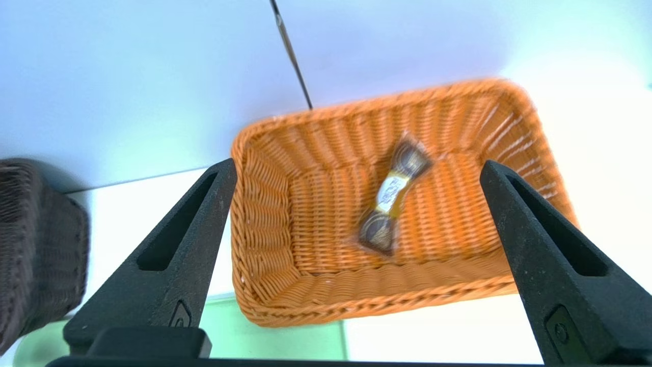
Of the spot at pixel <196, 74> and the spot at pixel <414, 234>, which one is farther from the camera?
My answer is the spot at pixel <414, 234>.
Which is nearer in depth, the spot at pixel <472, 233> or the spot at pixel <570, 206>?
Going with the spot at pixel <570, 206>.
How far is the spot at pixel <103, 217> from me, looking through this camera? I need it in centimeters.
Looks like 43.1 centimeters.
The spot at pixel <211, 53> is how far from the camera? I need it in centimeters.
25.4 centimeters, roughly.
